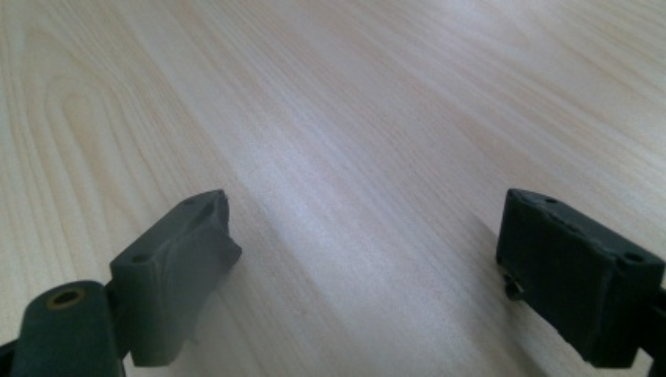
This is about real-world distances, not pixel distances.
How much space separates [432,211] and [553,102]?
71mm

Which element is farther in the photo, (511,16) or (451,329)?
(511,16)

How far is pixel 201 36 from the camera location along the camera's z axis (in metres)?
0.15

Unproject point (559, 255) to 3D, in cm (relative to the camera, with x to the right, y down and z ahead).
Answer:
(4.7, 1.4, 7.0)

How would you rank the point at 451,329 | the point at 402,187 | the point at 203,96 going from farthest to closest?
the point at 203,96 → the point at 402,187 → the point at 451,329

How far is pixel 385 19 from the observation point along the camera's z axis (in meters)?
0.16

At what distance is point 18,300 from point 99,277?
22mm

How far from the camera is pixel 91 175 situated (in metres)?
0.12

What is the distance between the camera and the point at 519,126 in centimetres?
12.7

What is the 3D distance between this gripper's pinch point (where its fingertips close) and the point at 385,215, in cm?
0.9

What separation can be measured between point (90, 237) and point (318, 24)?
126mm

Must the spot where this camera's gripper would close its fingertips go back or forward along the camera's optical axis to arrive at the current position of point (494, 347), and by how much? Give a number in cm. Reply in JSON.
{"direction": "back", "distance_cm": 2.1}

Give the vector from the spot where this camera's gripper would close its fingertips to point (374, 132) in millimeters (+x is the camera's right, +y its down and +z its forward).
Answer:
(7, -27, 14)

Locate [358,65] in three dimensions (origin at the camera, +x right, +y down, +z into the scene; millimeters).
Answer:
(11, -52, 144)

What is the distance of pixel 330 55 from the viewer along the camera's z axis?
14.7cm

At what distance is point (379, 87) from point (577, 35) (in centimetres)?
9.6

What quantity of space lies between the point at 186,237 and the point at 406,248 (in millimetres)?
64

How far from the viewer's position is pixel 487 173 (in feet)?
0.39

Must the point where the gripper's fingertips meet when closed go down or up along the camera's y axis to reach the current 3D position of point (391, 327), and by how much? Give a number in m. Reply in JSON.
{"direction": "down", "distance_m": 0.032}

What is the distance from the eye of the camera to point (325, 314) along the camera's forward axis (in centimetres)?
9.6

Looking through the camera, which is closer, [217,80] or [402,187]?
[402,187]

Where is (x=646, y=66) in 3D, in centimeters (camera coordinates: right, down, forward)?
(13.1, -5.1, 14.2)

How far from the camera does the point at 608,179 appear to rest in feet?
0.38

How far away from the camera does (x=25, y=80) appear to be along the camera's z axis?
5.57 inches

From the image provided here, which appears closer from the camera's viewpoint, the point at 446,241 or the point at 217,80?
the point at 446,241

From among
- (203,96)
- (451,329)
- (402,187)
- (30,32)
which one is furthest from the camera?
(30,32)

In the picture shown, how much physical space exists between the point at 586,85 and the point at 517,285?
0.314ft
